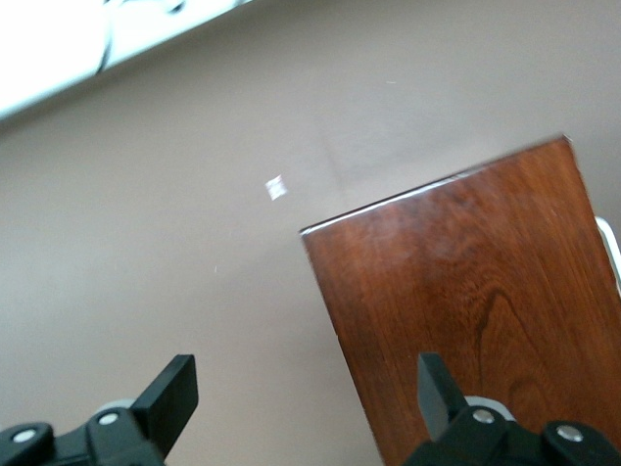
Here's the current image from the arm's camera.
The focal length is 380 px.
distance the reddish-brown wooden box at [476, 291] to the spot at pixel [359, 162] (inches): 11.0
closest between the reddish-brown wooden box at [476, 291] and the spot at pixel [220, 170]: reddish-brown wooden box at [476, 291]
distance from camera to the spot at pixel [551, 142] (inches): 12.9
